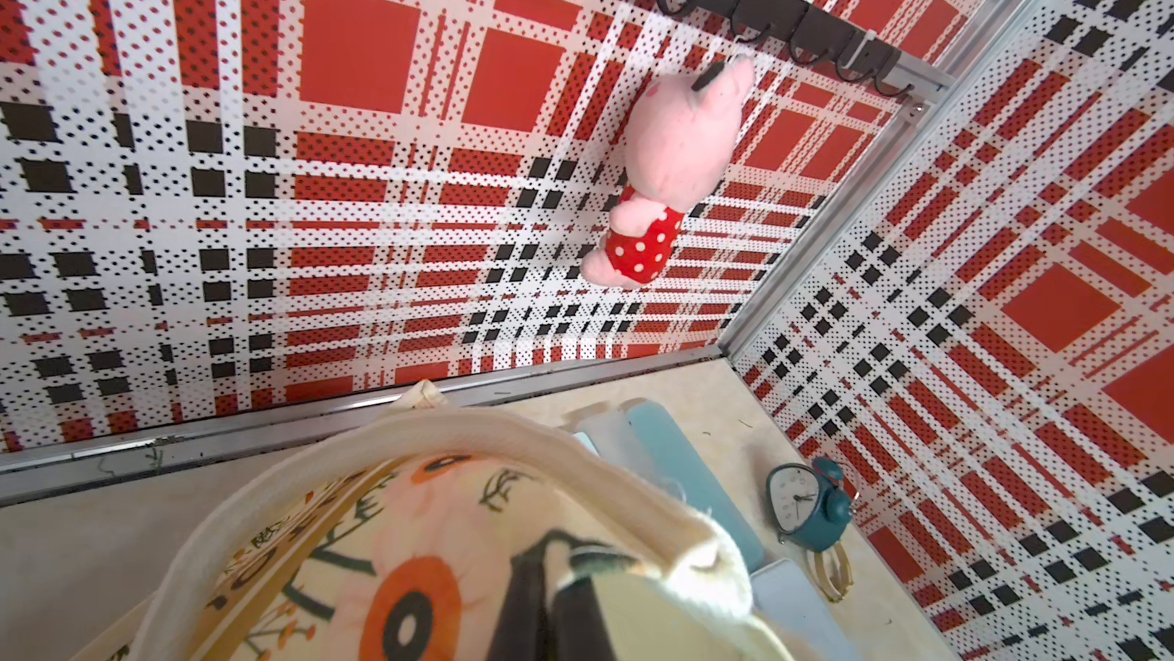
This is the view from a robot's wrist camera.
[request] Is the breadth of the teal alarm clock smaller than 7 centimetres?
A: Yes B: No
[reply] B: No
[request] Depth to the teal alarm clock, please.
A: 26.9 centimetres B: 86.3 centimetres C: 39.7 centimetres D: 58.5 centimetres
[reply] D: 58.5 centimetres
